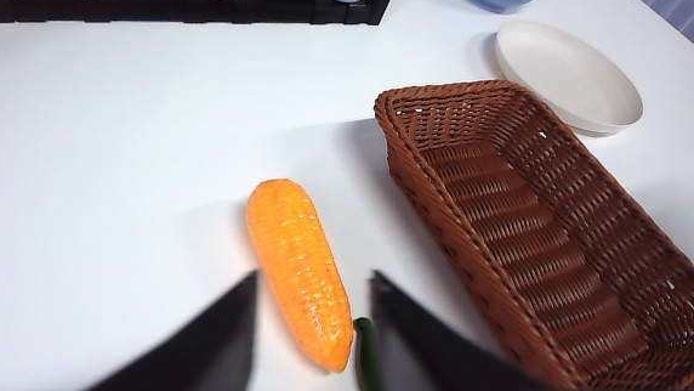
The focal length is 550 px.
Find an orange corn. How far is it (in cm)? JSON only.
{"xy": [283, 220], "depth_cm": 36.0}
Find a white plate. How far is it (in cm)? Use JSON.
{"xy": [585, 86], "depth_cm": 70.9}
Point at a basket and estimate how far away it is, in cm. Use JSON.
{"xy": [581, 289], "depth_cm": 44.0}
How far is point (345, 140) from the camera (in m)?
0.50
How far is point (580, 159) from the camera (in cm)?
47.1
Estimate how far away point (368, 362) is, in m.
0.35
